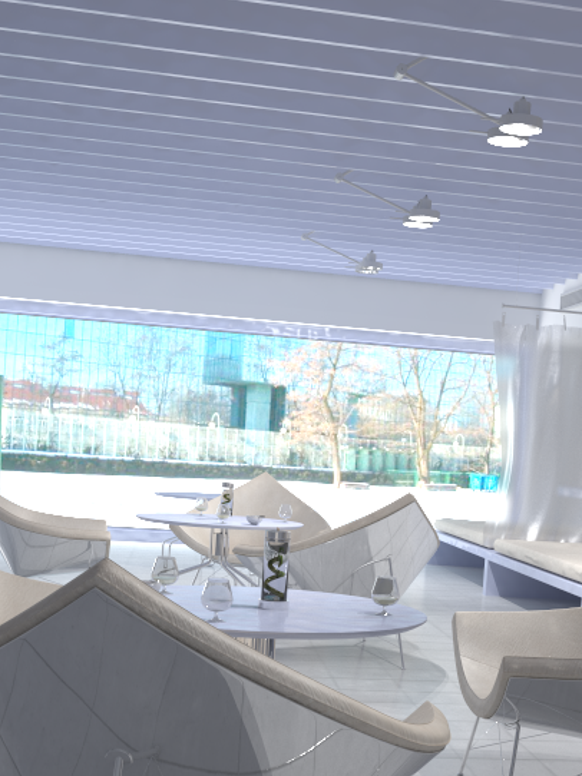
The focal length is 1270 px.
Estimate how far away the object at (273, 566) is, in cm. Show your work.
Endpoints: (277, 528), (273, 603)
Actual size ≈ 17.9 cm
Size in the image = sqrt((277 - 273)^2 + (603 - 528)^2) = 75 px
Depth = focal length * actual size / size in the image = 1270 * 17.9 / 75 = 303.1 cm
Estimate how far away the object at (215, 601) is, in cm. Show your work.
Endpoints: (216, 576), (216, 621)
Actual size ≈ 9.7 cm
Size in the image = 621 - 576 = 45 px
Depth = focal length * actual size / size in the image = 1270 * 9.7 / 45 = 273.8 cm
